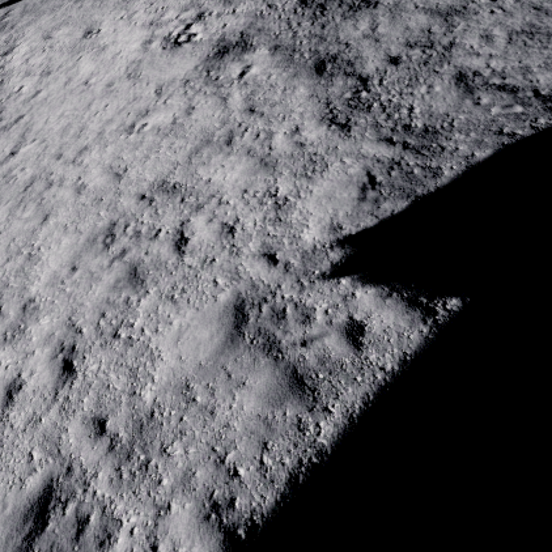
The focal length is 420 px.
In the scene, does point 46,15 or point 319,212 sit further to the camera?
point 46,15

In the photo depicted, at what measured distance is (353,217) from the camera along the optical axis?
833cm

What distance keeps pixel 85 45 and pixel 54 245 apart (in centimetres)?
1351

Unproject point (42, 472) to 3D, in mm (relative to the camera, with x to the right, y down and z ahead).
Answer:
(-3411, 2889, 5615)

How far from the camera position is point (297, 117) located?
1129 centimetres

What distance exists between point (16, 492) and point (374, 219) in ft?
24.3

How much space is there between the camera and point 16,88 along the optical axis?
16.5 meters

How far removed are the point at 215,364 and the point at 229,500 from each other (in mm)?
2081

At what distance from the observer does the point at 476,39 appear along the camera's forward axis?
1217cm

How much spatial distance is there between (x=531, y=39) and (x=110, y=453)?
13.3m

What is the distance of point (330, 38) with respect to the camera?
46.5 ft

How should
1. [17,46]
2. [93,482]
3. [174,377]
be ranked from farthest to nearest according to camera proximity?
1. [17,46]
2. [174,377]
3. [93,482]

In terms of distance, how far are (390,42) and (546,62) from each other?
14.0ft

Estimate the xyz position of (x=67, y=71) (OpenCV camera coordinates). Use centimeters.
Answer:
(-852, -829, 1663)

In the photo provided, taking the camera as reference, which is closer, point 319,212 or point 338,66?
point 319,212

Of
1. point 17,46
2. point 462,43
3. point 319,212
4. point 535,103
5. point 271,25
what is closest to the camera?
point 319,212

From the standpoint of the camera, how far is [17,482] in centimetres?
556

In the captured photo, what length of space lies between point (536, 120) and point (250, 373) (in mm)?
7632

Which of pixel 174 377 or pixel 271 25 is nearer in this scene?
pixel 174 377

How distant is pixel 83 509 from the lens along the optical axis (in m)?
5.18

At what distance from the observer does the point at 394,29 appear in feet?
45.0

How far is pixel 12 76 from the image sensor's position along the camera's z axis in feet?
57.3

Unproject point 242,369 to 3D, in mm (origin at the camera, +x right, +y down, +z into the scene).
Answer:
(-527, 1448, 6313)
